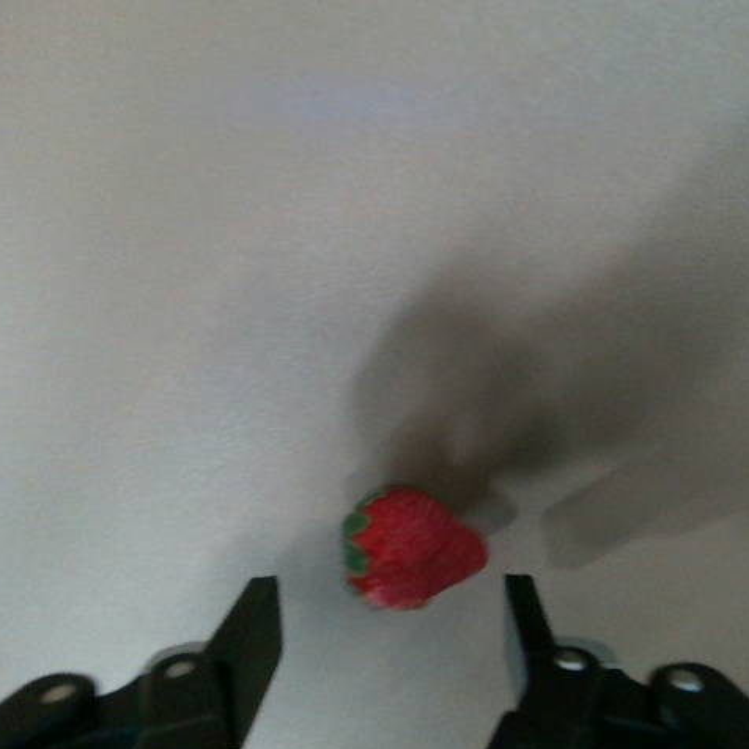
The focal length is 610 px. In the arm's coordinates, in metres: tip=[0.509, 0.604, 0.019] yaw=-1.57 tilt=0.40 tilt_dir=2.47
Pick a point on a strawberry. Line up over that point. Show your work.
Strawberry: pixel (414, 548)
Where the gripper would land: (391, 601)
Error right in the picture ≈ 0.006 m
Error up in the picture ≈ 0.017 m
Picture right, in the arm's axes = (cos(yaw), sin(yaw)) = (cos(-1.57), sin(-1.57)) = (0.001, -1.000)
Picture up, in the arm's axes = (-sin(yaw), cos(yaw)) = (1.000, 0.001)
Move = error right · picture right + error up · picture up = 0.006 · (0.001, -1.000) + 0.017 · (1.000, 0.001) = (0.017, -0.006) m
Target = tip + move = (0.509, 0.604) + (0.017, -0.006) = (0.526, 0.598) m
Distance to move = √(0.017² + (-0.006)²) = 0.018 m
Lined up before moving (within 0.02 m)? 0.018 < 0.02, so yes
